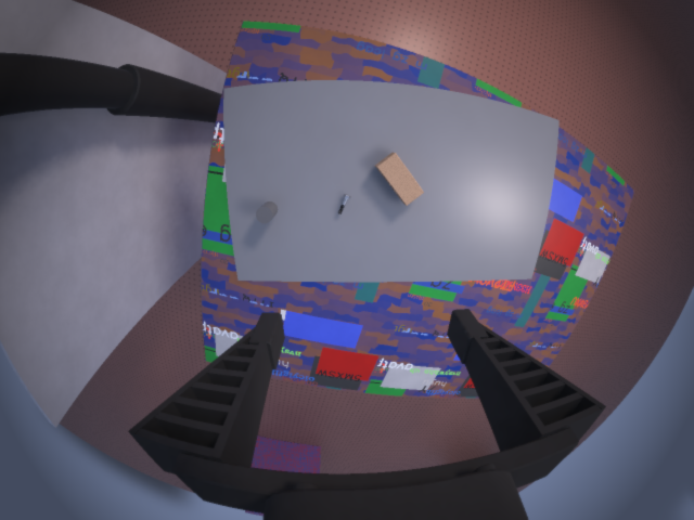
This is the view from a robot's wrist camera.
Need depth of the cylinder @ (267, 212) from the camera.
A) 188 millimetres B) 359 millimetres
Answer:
B
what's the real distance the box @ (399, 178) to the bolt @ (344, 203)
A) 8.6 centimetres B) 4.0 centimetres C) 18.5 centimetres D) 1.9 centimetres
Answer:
A
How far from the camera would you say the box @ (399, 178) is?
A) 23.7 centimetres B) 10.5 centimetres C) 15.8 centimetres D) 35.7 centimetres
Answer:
D
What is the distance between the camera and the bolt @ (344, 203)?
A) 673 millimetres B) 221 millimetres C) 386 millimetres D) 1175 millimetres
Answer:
C
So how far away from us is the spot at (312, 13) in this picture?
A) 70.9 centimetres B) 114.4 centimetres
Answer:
A
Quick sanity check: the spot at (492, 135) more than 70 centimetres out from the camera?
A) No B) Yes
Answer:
A
